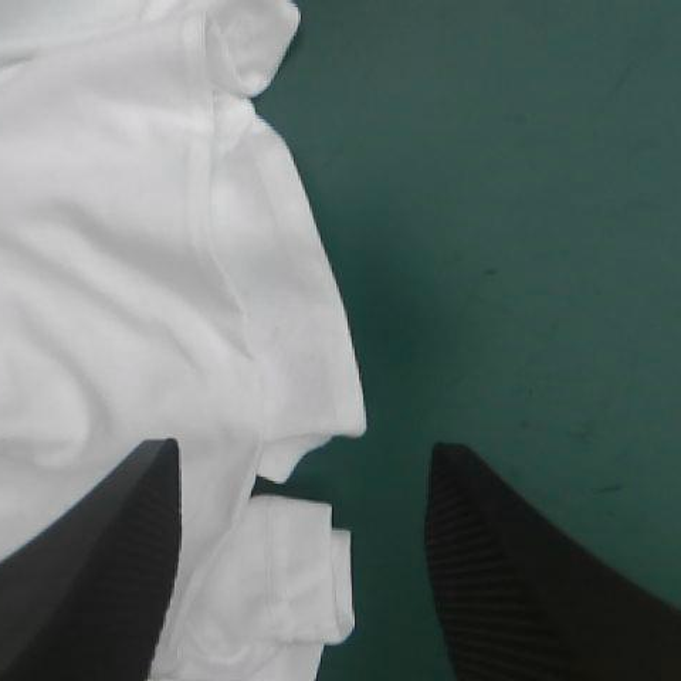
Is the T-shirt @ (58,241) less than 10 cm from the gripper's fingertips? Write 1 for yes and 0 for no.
0
